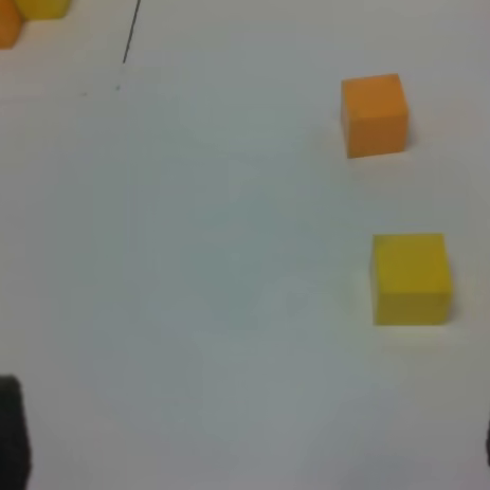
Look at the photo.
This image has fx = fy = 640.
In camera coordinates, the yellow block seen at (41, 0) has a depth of 21.8 inches.
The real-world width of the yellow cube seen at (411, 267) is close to 1.6 inches.
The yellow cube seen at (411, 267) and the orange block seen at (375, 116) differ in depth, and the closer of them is the yellow cube.
